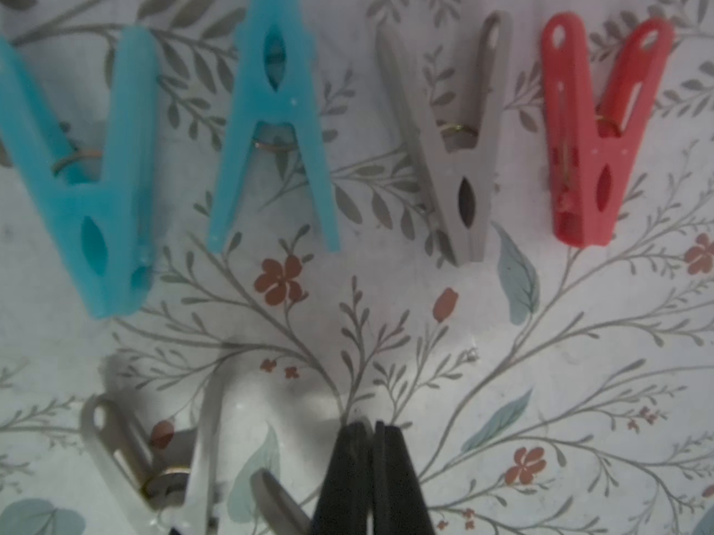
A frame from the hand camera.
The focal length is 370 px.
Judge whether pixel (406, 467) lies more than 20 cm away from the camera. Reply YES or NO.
NO.
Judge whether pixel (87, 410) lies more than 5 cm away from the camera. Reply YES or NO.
YES.
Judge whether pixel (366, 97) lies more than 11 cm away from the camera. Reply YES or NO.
NO.
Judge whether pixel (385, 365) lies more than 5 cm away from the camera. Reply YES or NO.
YES.
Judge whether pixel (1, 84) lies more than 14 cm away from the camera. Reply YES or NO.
NO.
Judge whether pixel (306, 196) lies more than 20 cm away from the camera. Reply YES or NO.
NO.
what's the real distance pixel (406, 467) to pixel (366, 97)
The distance is about 8.0 cm.
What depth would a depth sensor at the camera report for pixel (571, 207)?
10.0 cm or so.
